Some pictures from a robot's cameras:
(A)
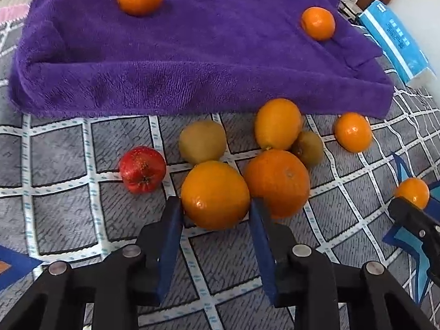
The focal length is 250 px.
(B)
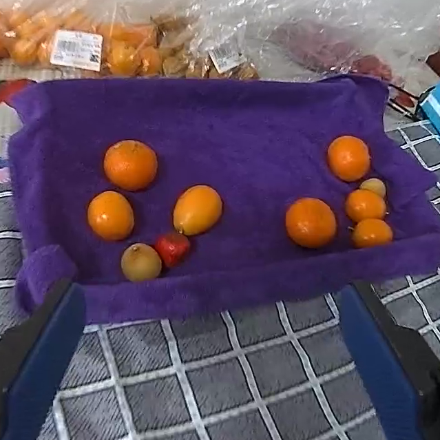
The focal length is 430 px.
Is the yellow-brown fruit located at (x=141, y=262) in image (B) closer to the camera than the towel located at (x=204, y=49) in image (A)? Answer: no
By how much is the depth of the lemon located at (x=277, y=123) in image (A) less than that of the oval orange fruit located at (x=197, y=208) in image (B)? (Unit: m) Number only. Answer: 0.150
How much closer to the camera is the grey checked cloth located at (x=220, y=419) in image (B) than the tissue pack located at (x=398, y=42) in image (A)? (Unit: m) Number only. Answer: 0.072
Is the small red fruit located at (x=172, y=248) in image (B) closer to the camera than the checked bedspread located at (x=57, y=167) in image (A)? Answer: no
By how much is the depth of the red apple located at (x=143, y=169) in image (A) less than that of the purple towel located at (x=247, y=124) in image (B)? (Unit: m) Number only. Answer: 0.299
